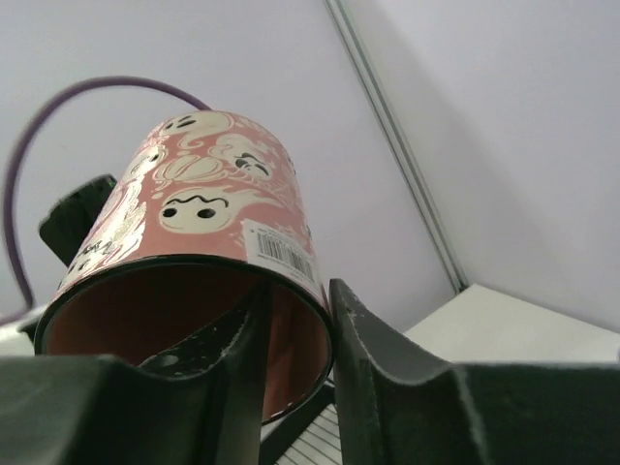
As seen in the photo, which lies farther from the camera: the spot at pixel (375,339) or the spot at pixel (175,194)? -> The spot at pixel (175,194).
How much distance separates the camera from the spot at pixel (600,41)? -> 39.8 cm.
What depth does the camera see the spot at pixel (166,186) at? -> 13.2 cm.
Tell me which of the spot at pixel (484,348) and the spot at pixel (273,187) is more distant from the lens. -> The spot at pixel (484,348).
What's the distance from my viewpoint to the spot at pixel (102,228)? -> 12.7 cm.
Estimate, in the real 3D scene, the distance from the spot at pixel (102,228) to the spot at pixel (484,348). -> 68.4 cm.
